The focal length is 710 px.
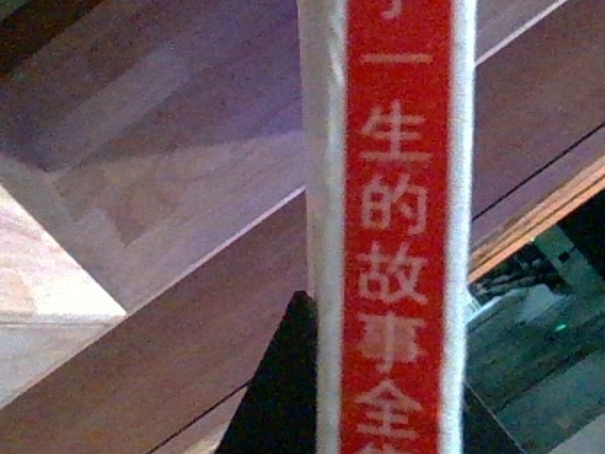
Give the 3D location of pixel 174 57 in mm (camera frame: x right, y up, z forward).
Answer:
(-124, 164, 673)

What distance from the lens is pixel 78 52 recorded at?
2.299ft

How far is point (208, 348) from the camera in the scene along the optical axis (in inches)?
28.02

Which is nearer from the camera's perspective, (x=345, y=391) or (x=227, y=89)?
(x=345, y=391)

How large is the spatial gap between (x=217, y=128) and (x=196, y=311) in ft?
0.614

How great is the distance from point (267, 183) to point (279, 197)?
1.7cm

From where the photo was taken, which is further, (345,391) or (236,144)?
(236,144)

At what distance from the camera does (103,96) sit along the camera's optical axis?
680mm

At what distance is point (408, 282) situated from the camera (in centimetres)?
6.0

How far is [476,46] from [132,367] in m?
0.451

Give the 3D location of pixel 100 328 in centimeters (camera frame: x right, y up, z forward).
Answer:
(-17.3, -8.7, 60.9)

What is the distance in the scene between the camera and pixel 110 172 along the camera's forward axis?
2.154 ft

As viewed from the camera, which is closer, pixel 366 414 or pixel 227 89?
pixel 366 414

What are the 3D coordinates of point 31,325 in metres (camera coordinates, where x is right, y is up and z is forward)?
(-0.190, -0.069, 0.496)

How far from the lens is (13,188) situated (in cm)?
57.0

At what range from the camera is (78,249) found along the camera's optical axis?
61.6 cm

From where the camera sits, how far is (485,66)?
2.201 ft

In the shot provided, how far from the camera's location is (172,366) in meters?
0.716

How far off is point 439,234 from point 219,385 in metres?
0.680

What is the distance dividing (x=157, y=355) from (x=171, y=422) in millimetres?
70
